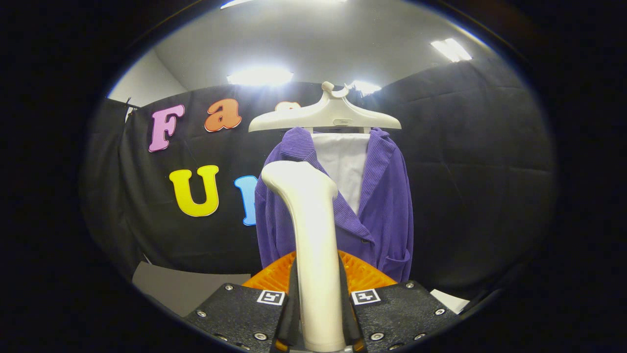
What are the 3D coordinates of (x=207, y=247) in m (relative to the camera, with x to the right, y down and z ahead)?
(-0.637, 0.457, 0.649)

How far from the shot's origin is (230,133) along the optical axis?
737mm

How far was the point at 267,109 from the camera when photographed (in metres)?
0.810

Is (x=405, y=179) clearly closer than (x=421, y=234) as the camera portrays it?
Yes

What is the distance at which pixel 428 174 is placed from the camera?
0.618 metres

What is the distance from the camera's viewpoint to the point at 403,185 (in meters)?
0.330

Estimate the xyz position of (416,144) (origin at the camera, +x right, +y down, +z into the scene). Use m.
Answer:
(0.494, -0.194, 0.663)

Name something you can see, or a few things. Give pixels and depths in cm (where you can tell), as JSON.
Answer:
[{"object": "grey board", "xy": [180, 286]}, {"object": "white garment steamer", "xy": [314, 235], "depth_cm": 10.9}, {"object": "white panel", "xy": [345, 164], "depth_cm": 31.9}, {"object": "white hanger", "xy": [325, 114]}, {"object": "purple ribbed jacket", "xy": [387, 205], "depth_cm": 31.7}]

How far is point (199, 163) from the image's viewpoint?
0.667 meters

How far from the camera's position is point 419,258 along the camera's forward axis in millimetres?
649

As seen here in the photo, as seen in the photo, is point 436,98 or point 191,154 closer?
point 436,98

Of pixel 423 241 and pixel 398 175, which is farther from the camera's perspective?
pixel 423 241

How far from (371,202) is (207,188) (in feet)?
2.609

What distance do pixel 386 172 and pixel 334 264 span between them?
27.1 centimetres

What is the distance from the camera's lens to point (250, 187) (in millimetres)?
789

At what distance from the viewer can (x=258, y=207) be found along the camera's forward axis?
0.292 meters

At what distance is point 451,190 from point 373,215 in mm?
497

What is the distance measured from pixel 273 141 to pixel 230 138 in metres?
0.247
